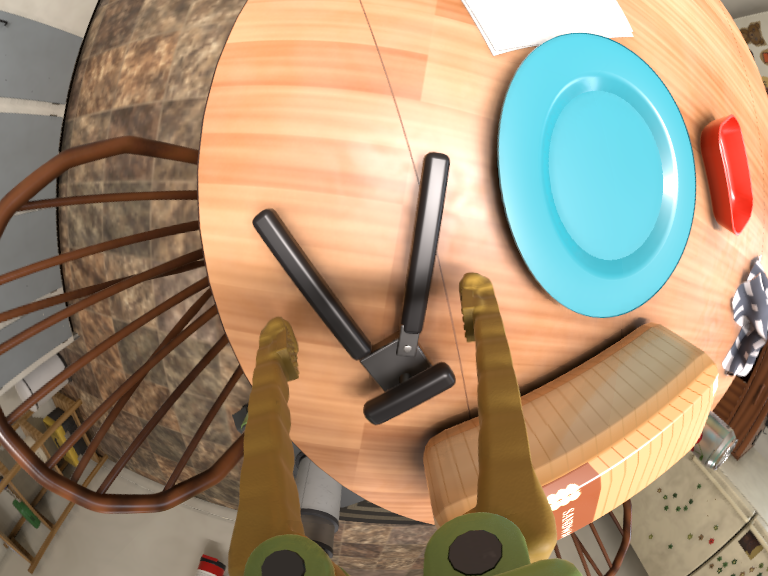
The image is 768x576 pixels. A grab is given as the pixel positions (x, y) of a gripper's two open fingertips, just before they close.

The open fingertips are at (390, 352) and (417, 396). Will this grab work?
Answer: Yes

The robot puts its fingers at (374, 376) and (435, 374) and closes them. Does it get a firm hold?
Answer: No

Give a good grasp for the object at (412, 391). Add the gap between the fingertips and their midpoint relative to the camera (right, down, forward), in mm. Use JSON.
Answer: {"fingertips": [[361, 400], [452, 348]], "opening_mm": 80, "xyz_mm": [16, 65, 217]}

